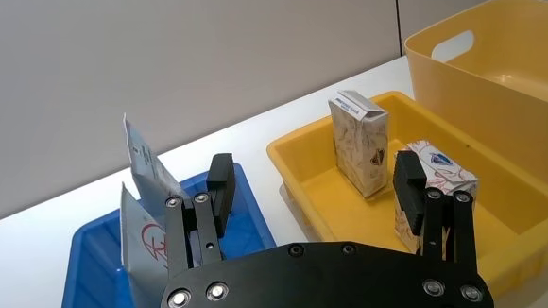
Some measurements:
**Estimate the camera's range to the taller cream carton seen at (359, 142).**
About 38.6 centimeters.

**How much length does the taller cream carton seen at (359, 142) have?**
Around 11.7 centimeters long.

